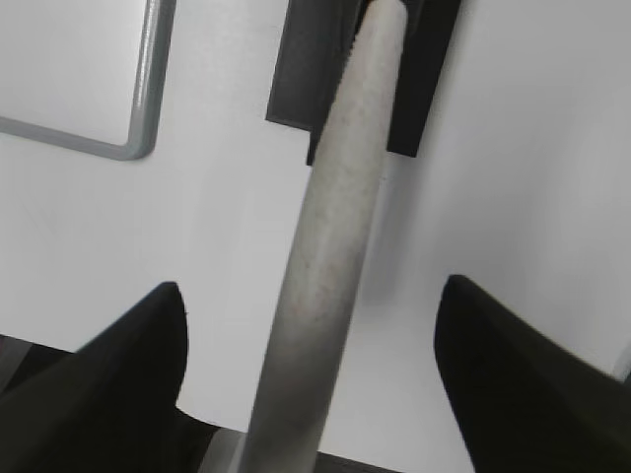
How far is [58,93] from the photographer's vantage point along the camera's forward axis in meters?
0.243

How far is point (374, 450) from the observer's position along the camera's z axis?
0.968 ft

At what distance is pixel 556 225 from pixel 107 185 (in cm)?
23.6

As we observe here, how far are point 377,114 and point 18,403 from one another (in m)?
0.084

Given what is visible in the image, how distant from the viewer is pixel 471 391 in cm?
10.1

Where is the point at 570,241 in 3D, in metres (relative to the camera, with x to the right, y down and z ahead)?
(0.132, 0.012, 0.253)

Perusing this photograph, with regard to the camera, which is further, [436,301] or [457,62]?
[436,301]

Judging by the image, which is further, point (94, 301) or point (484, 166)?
point (94, 301)

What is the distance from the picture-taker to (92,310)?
11.00 inches

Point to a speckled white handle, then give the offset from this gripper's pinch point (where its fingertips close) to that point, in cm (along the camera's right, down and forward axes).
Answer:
(335, 237), offset (0.5, -2.1, -1.3)

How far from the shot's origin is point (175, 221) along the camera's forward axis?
26.3 centimetres

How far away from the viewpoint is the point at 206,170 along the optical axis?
0.255 meters

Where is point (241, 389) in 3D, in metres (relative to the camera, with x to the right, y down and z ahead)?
(-0.045, 0.102, 0.288)

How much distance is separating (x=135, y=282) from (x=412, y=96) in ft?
0.593

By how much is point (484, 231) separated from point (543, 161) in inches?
1.77

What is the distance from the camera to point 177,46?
0.788 feet

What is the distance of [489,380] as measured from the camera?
0.092 metres

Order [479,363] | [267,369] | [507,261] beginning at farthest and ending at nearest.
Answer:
[507,261] > [267,369] > [479,363]
